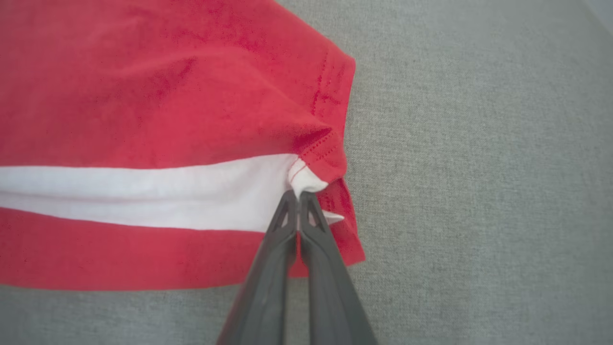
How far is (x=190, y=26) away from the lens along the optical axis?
0.146 metres

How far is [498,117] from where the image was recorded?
14.7 cm

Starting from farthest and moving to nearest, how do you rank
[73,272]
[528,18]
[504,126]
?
1. [528,18]
2. [504,126]
3. [73,272]

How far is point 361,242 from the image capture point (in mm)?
120

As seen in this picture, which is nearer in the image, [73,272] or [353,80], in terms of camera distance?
[73,272]

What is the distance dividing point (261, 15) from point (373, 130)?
0.104m

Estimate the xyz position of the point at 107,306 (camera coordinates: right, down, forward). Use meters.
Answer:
(-0.094, 0.055, 0.106)

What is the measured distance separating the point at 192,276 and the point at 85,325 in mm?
53

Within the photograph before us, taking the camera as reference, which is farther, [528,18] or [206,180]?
[528,18]

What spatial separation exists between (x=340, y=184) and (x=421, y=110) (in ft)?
0.238

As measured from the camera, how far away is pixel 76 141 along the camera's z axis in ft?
0.400

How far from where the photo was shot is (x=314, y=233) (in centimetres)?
8.0

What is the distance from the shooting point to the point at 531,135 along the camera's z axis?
145 mm

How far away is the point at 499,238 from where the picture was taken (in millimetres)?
124

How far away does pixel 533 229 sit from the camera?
12.6 centimetres

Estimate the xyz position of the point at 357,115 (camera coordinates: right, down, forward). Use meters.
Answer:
(0.030, -0.045, 0.140)

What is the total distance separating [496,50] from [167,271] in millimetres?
263

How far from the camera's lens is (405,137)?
13.7 cm

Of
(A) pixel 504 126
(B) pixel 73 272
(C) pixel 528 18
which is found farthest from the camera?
(C) pixel 528 18

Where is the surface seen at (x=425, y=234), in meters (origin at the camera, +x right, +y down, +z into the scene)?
(0.062, 0.023, 0.122)

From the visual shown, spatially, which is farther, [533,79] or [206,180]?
[533,79]

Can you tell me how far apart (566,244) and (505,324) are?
0.200 ft

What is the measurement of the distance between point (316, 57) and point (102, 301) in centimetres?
17.6
